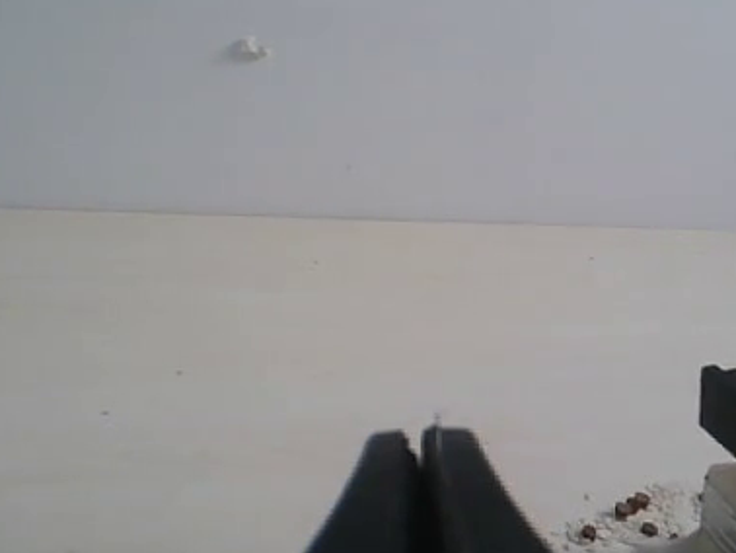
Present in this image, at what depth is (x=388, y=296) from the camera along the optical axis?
62.6cm

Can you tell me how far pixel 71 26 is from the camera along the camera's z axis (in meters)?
0.596

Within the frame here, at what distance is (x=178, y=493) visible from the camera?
1.424ft

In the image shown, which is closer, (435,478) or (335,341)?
(435,478)

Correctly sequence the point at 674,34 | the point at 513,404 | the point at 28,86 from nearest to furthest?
the point at 513,404
the point at 28,86
the point at 674,34

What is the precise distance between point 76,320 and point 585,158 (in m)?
0.404

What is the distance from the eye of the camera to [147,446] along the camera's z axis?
0.459m

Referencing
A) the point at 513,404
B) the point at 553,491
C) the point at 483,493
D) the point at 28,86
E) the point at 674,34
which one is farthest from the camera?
the point at 674,34

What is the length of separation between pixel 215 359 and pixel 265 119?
0.200 m

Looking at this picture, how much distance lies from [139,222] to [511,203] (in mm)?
284

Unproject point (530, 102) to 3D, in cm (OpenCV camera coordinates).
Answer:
(12.1, -12.9, 70.2)

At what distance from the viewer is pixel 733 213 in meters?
0.813

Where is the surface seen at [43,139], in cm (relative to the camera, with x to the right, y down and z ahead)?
(-21.0, -8.9, 63.1)

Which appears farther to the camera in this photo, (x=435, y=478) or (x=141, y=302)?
(x=141, y=302)

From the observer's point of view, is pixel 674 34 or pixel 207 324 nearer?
pixel 207 324

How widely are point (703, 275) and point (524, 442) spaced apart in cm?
30.3

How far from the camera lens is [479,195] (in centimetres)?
73.9

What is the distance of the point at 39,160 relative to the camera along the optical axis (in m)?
0.639

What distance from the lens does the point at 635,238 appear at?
0.781 m

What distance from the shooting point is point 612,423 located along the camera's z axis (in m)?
0.535

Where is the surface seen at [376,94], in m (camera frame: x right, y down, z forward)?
(0.006, -0.128, 0.670)

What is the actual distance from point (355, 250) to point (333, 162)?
6.6 centimetres

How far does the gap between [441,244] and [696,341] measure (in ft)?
0.635
